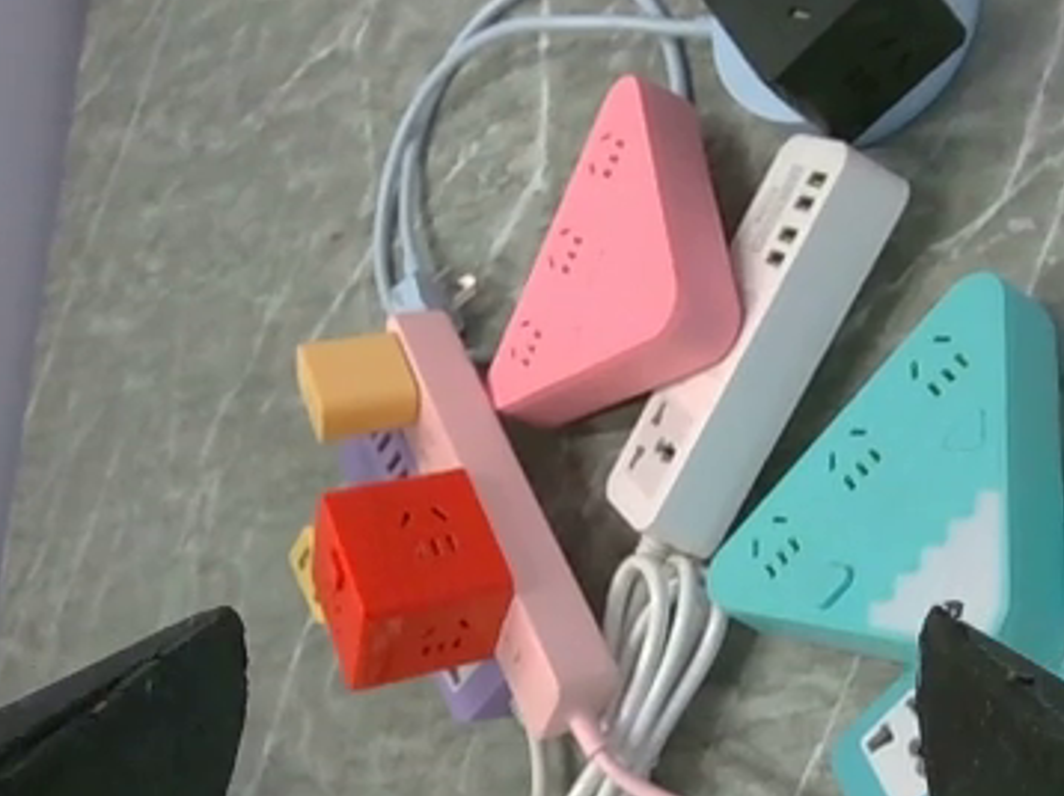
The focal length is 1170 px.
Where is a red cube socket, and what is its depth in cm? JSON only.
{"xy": [405, 565], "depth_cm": 42.6}
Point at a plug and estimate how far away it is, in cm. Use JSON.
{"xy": [631, 304], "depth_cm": 42.9}
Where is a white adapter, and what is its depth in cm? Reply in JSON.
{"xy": [821, 215], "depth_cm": 40.8}
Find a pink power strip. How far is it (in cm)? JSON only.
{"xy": [557, 663], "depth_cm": 42.5}
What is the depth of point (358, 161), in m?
0.643
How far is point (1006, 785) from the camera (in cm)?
11.3
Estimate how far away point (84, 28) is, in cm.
86.6
